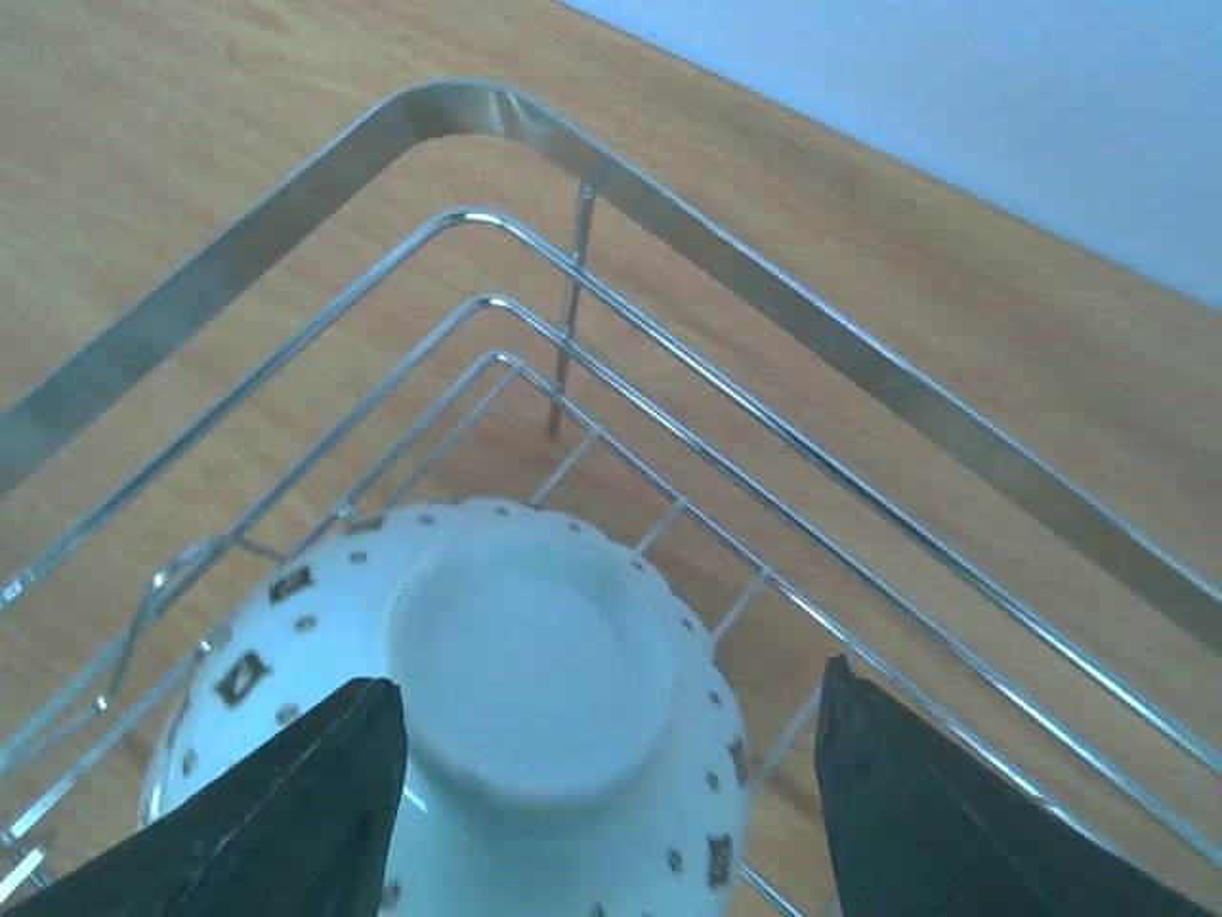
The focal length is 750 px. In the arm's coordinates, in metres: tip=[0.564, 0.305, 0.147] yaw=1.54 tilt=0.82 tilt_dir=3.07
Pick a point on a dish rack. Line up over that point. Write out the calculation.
Dish rack: pixel (62, 405)
Going straight down, the gripper lands at: (606, 721)
Error right in the image ≈ -0.087 m
Error up in the image ≈ 0.047 m
Image right, in the arm's axes = (cos(yaw), sin(yaw)) = (cos(1.54), sin(1.54)) = (0.031, 1.000)
Image up, in the arm's axes = (-sin(yaw), cos(yaw)) = (-1.000, 0.031)
Move = error right × image right + error up × image up = -0.087 × (0.031, 1.000) + 0.047 × (-1.000, 0.031) = (-0.050, -0.086) m
Goal = tip + move = (0.564, 0.305) + (-0.050, -0.086) = (0.514, 0.219) m
Distance to move = √((-0.050)² + (-0.086)²) = 0.099 m
Lined up already (within 0.02 m)? 0.099 ≥ 0.02, so no
